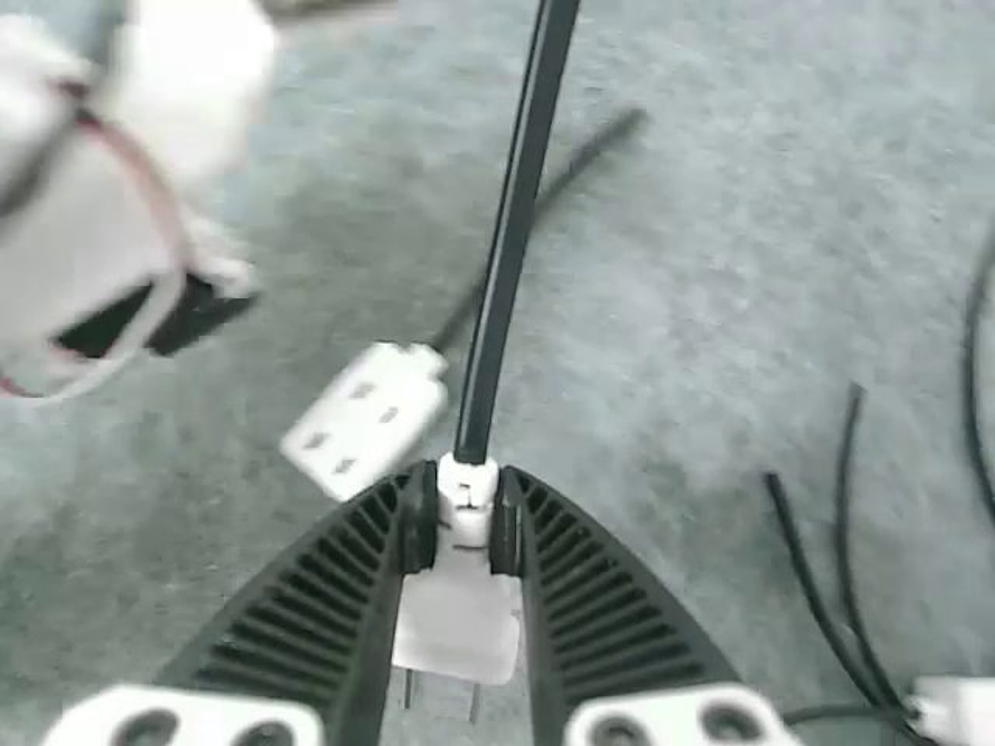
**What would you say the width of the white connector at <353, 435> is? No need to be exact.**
4 cm

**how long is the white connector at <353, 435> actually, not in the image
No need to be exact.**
6 cm

